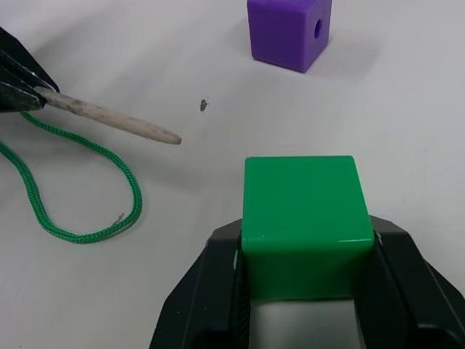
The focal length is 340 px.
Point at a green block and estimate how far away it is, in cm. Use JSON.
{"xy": [308, 232], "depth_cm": 7.3}
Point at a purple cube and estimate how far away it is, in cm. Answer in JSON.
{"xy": [288, 29], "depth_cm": 13.7}
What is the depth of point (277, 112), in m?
0.137
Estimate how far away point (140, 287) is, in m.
0.096
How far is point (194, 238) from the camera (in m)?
0.102
